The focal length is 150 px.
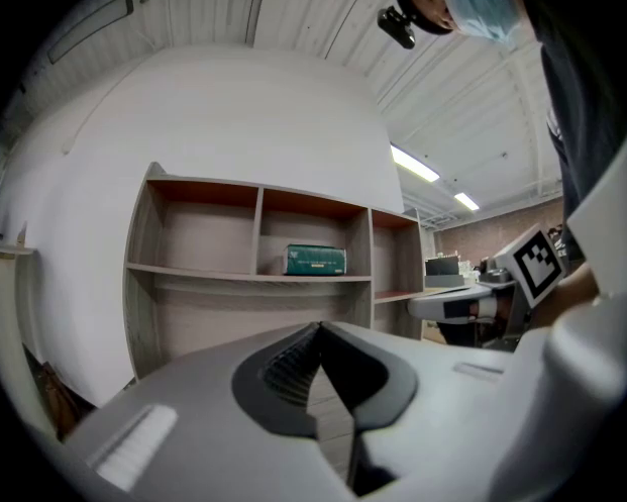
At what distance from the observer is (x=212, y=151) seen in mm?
428

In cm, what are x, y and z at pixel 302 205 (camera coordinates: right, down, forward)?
(-3.3, -13.5, 43.8)

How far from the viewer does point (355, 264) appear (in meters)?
0.478

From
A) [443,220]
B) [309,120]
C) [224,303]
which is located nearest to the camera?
[224,303]

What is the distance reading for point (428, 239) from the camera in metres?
4.412

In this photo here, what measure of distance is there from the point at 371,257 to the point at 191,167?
65.3 centimetres

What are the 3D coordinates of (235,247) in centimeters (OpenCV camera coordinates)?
(-22.8, -0.9, 41.9)

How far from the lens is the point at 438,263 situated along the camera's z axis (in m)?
2.030

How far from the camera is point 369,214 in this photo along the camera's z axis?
43.1 cm

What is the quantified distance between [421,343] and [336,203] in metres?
0.400

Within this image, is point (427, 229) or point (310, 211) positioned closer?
point (310, 211)

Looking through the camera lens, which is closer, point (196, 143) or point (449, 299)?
point (449, 299)

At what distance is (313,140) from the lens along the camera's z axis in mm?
572

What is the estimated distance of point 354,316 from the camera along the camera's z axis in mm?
454

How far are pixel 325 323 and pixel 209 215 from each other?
0.467 metres

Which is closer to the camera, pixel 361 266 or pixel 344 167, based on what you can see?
pixel 361 266

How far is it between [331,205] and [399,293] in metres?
0.387

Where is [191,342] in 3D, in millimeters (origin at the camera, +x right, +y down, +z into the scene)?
(-356, 269, 334)

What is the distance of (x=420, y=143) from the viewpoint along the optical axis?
1.664 m

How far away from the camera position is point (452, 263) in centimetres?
179.7

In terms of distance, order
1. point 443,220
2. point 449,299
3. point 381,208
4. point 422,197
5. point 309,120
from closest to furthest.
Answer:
1. point 449,299
2. point 381,208
3. point 309,120
4. point 422,197
5. point 443,220

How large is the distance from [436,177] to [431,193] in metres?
1.372

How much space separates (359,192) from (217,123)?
2.172ft
